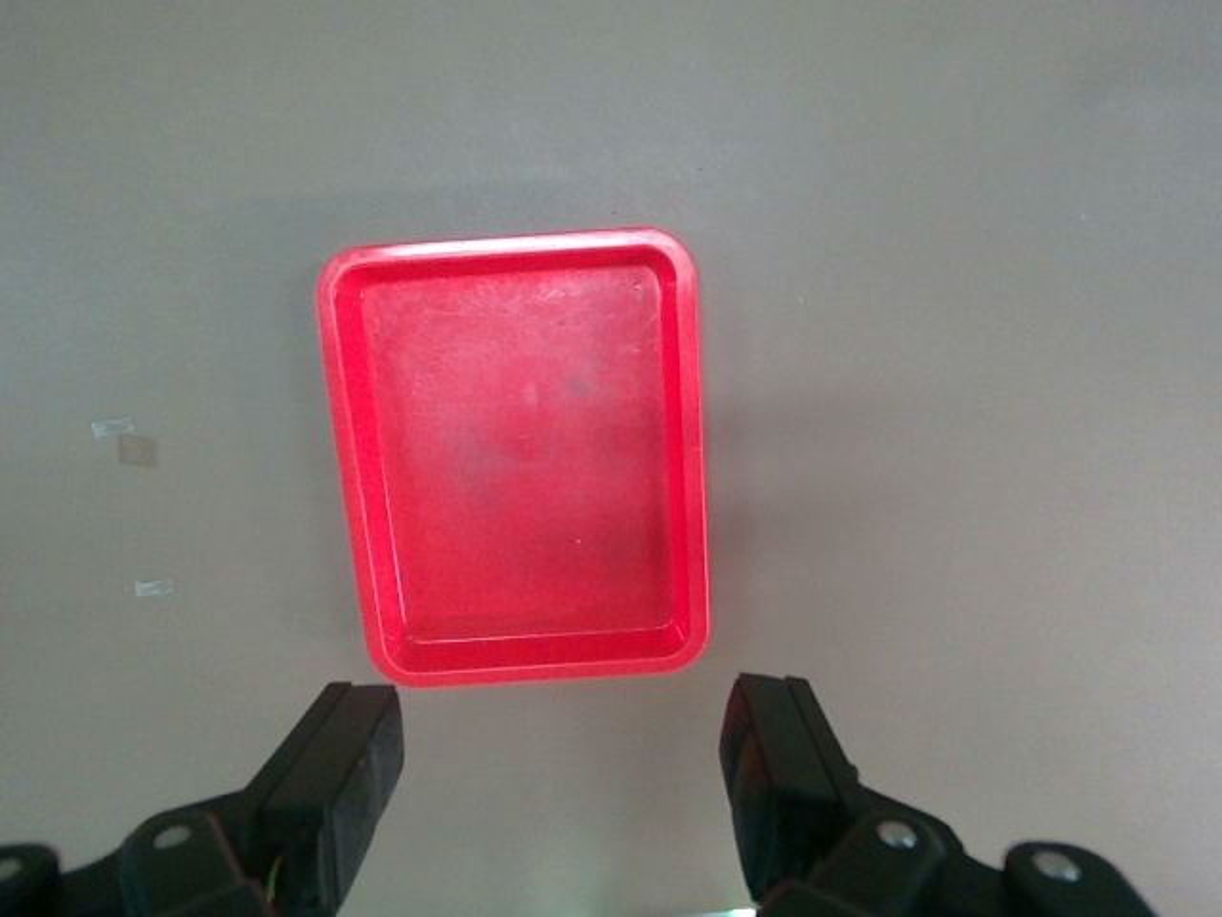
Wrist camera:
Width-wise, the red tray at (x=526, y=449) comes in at 263 mm.
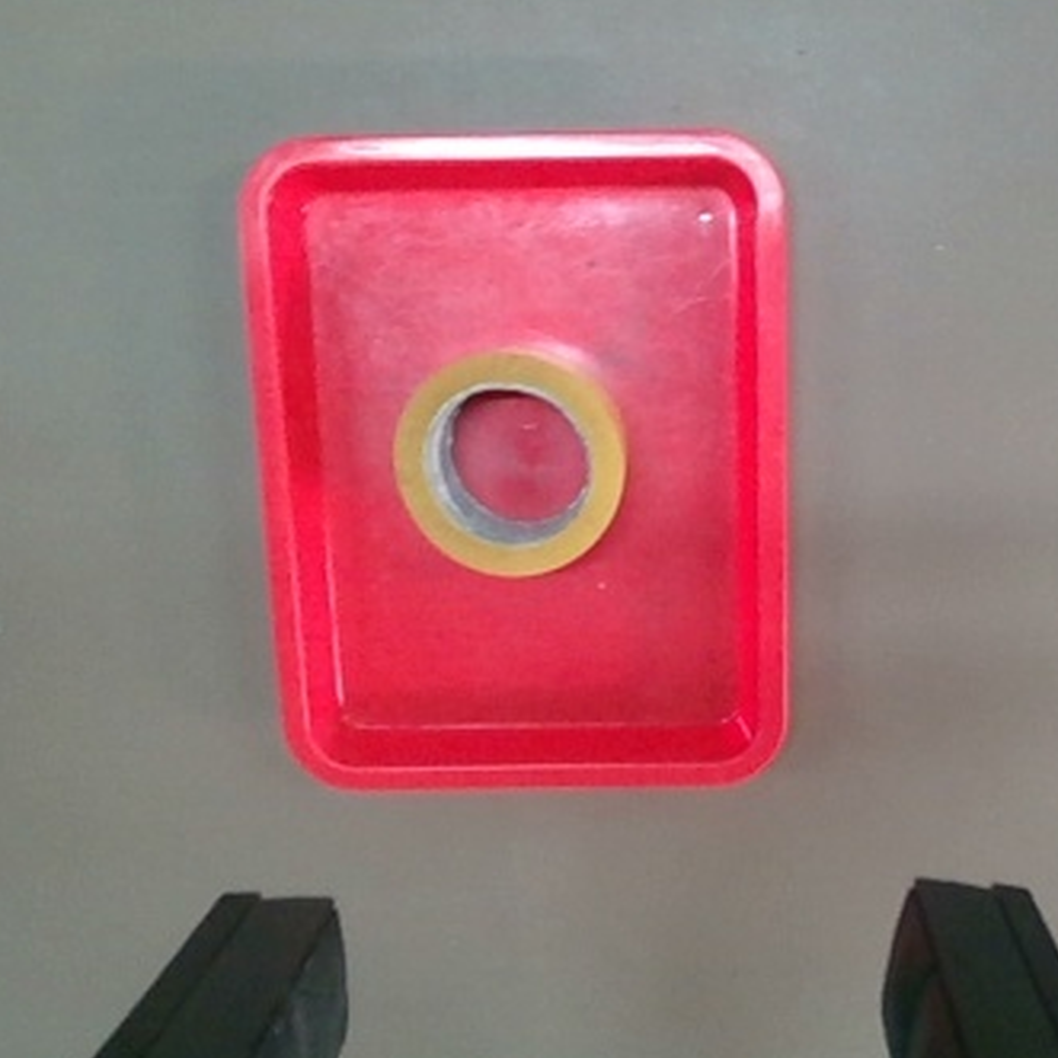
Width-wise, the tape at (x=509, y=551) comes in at 110 mm.
